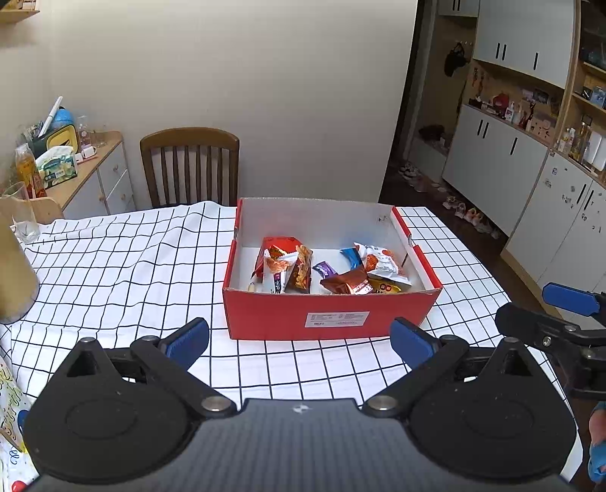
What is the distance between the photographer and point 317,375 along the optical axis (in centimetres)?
34.7

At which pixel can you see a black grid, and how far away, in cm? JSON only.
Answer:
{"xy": [125, 265], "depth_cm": 45.6}

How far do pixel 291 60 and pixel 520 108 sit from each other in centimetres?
209.1

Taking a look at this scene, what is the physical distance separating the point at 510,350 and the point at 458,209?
8.635ft

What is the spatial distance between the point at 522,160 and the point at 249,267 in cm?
213.8

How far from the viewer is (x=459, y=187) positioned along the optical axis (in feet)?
7.47

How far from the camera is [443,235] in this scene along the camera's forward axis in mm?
635

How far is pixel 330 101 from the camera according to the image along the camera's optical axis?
111.9cm

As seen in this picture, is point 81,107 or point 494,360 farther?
point 81,107

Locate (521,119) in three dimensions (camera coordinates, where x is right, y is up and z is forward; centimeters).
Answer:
(189.0, 113.1, 165.5)

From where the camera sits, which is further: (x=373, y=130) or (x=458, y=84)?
(x=458, y=84)

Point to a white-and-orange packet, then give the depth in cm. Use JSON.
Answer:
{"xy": [383, 263], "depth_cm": 42.3}

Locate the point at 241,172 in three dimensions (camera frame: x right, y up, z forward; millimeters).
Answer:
(-269, 370, 1249)

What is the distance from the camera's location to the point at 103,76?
0.77 m

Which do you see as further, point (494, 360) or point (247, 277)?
point (247, 277)

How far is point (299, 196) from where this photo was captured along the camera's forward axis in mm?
1408

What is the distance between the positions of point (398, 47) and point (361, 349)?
1275 millimetres

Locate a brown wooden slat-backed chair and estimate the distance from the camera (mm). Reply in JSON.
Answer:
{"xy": [189, 167], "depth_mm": 1142}

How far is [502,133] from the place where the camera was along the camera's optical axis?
1661mm

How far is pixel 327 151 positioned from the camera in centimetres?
128.3
